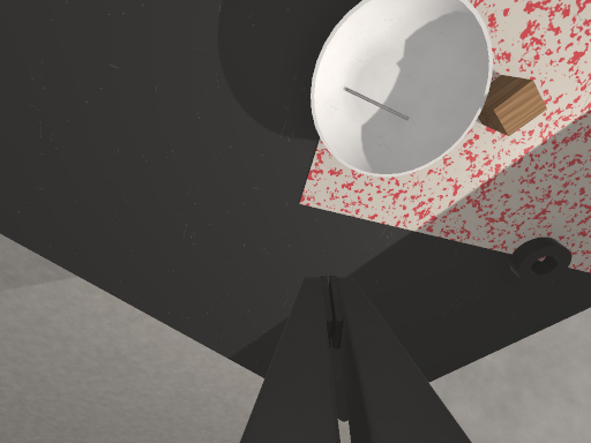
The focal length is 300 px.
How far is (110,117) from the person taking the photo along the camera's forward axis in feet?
0.992

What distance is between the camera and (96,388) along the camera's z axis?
2.172 metres

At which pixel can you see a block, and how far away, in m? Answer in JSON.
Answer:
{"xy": [510, 104], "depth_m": 0.255}

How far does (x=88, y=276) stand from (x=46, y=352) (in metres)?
2.191

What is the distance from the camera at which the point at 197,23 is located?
262 millimetres

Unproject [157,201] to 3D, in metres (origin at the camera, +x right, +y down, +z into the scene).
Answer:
(-0.163, -0.024, 0.353)

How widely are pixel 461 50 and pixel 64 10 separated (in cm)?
34.3

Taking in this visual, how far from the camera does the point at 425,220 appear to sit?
368 millimetres

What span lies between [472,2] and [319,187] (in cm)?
21.2

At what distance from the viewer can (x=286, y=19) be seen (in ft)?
0.854

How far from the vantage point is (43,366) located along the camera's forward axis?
2.031 metres

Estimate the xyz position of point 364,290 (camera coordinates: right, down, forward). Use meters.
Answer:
(0.099, 0.099, 0.429)

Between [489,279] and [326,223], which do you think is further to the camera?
[489,279]

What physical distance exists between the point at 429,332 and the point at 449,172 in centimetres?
27.8

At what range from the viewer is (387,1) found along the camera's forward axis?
231 millimetres

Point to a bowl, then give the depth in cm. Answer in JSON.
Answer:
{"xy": [404, 76], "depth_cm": 28.0}

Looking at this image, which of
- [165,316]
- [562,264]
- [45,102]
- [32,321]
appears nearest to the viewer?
[45,102]

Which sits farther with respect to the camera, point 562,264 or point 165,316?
point 165,316

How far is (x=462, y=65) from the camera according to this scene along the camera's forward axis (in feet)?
0.860
